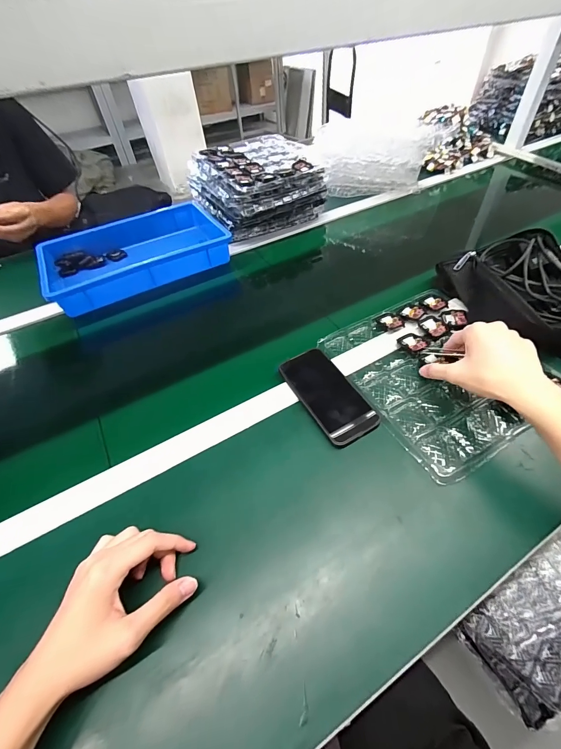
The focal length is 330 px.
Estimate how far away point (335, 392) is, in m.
0.471
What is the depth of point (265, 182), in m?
0.783
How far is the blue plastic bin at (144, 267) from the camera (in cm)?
73.7
